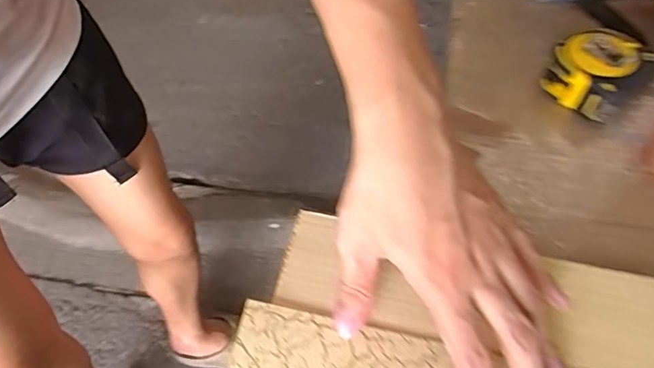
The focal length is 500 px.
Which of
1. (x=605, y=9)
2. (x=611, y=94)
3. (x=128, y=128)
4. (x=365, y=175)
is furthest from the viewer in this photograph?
(x=128, y=128)

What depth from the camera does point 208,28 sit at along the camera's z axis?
1585 mm

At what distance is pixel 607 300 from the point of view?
32.1cm

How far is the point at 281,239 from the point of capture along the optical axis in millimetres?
1169

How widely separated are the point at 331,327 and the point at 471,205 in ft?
0.369

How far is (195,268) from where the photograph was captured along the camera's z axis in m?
0.814

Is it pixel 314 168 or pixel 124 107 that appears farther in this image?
pixel 314 168

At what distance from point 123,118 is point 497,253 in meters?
0.423

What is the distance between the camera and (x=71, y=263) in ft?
3.713

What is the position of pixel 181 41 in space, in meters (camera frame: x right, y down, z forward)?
(-0.471, -0.460, 1.559)

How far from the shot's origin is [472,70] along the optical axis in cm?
42.7

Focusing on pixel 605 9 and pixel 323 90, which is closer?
pixel 605 9

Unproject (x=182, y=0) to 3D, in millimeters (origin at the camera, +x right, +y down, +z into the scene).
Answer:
(-509, -648, 1695)

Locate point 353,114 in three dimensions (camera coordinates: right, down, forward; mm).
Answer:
(14, -38, 272)

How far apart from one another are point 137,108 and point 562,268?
0.461 metres

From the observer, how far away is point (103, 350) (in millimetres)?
1066

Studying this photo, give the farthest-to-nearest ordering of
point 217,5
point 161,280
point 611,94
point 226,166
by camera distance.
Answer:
point 217,5, point 226,166, point 161,280, point 611,94

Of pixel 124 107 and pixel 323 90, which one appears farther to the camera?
pixel 323 90

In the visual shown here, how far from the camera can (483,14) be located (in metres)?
0.468

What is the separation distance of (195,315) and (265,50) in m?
0.851

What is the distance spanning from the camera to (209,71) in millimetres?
1476

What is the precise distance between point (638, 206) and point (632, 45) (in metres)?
0.123

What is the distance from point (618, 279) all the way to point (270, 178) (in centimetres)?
100.5
